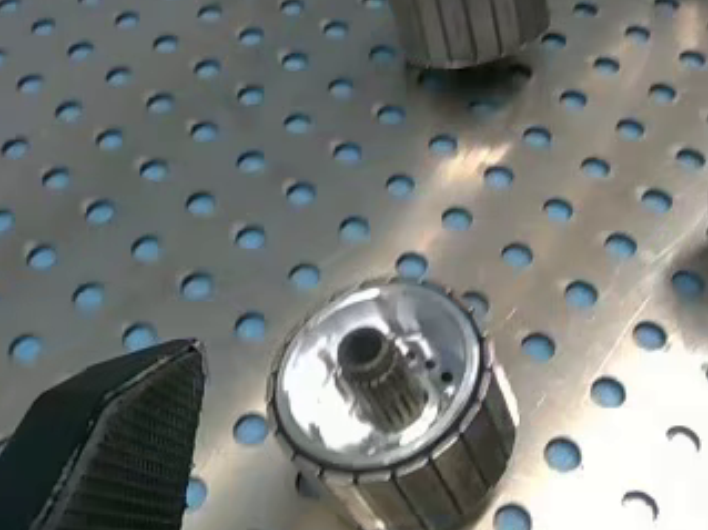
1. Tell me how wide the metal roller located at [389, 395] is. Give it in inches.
about 1.4 in
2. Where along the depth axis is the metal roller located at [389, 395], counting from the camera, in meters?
about 0.132 m
